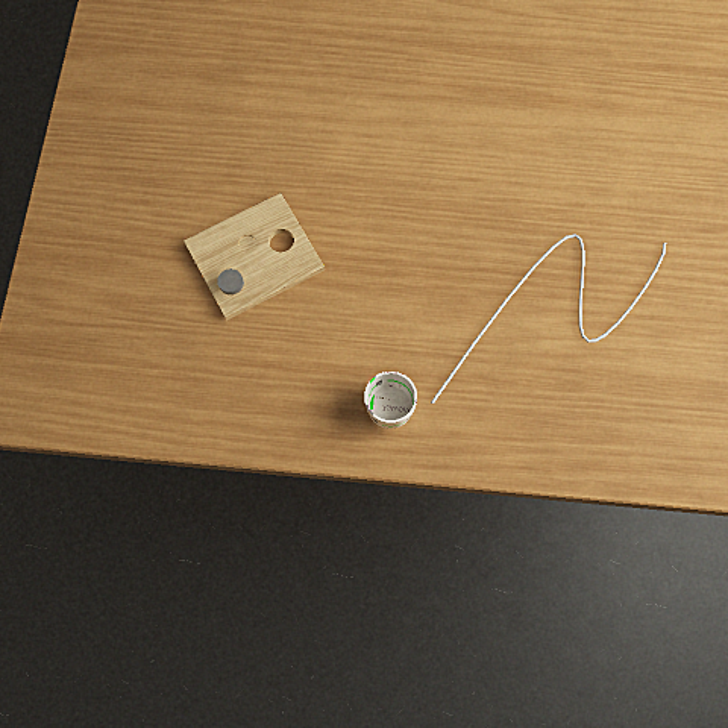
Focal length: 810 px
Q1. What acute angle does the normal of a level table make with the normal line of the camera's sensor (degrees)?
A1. 17

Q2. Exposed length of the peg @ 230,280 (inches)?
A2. 0.3

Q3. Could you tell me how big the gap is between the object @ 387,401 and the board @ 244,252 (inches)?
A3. 5.9

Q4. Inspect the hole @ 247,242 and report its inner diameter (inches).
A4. 0.8

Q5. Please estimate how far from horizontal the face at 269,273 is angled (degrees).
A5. 0

